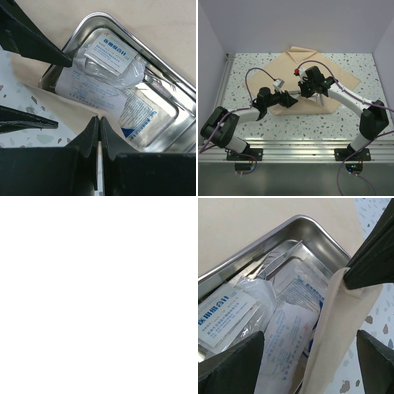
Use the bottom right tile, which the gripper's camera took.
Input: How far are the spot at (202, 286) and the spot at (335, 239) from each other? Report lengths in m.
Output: About 0.253 m
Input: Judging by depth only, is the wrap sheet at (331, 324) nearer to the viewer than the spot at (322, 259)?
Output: Yes
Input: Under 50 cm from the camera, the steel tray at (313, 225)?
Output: Yes
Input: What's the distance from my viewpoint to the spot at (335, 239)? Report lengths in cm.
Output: About 38.1 cm
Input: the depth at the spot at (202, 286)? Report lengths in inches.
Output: About 8.5 in
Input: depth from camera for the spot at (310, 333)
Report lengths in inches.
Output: About 10.0 in
